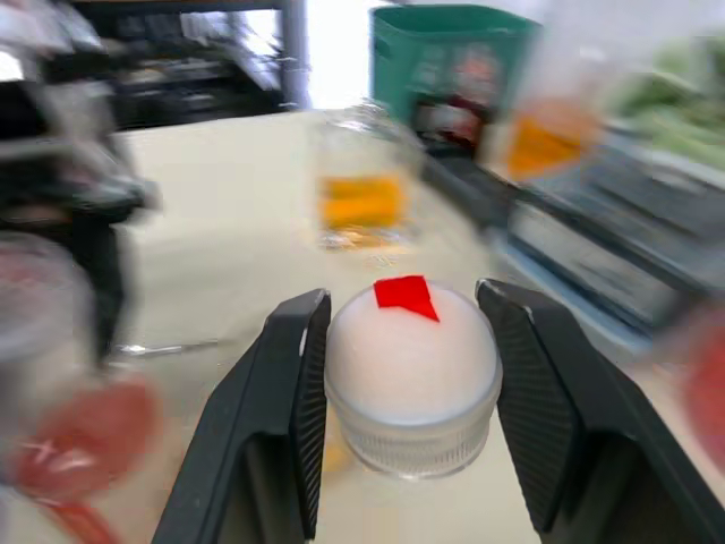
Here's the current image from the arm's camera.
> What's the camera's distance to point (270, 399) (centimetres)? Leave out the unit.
6
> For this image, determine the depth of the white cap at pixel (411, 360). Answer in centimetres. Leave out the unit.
8
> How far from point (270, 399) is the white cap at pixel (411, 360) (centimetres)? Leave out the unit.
3
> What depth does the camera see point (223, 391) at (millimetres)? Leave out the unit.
64
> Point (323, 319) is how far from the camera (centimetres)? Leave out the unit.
9
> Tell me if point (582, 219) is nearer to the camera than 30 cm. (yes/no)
No.
